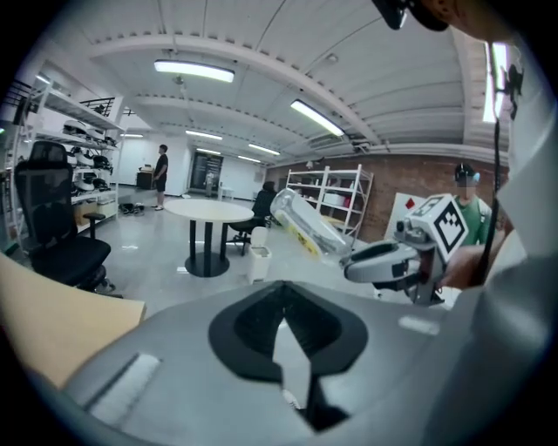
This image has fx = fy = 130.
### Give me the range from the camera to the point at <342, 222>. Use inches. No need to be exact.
Roughly 95 in

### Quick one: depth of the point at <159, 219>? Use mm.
Roughly 2283 mm

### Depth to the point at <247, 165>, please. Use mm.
Roughly 5691 mm

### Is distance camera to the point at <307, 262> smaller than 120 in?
Yes

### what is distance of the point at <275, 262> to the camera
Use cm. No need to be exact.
Roughly 184 cm

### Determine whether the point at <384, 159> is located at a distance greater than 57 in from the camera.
Yes

